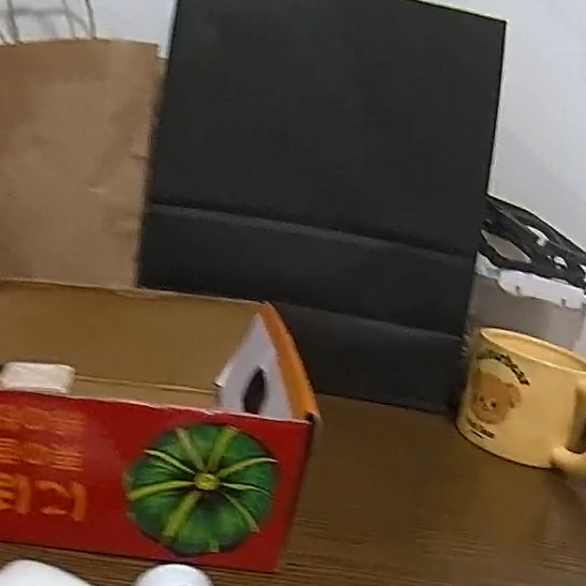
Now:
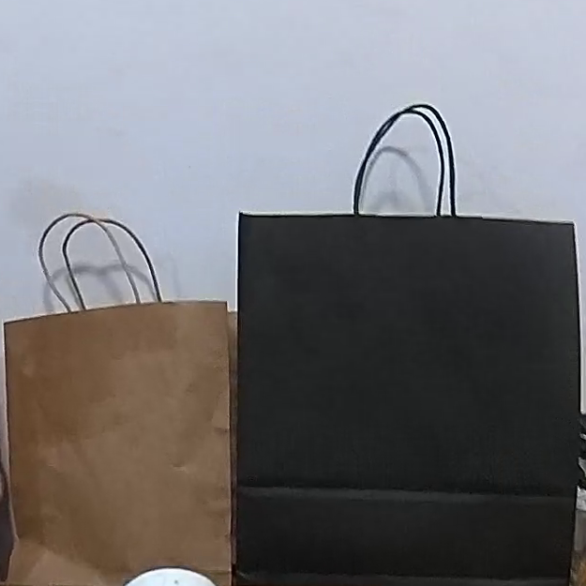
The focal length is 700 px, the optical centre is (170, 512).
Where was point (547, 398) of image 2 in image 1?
[457, 167]
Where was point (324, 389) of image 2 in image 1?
[242, 124]
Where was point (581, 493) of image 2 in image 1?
[482, 259]
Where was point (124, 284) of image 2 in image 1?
[62, 25]
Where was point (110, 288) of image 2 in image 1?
[47, 28]
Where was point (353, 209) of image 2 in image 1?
out of view
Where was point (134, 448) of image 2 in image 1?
[52, 169]
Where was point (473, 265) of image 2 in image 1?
[401, 38]
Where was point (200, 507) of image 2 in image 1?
[109, 227]
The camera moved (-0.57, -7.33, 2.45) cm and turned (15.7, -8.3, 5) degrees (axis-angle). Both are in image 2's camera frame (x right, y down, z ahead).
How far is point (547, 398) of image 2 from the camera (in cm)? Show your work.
Match in image 1: (457, 167)
Lens distortion: too large to triangulate
Depth ~ 44.0 cm
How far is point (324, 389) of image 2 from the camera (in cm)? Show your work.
Match in image 1: (242, 124)
Lens distortion: too large to triangulate
Depth ~ 48.3 cm
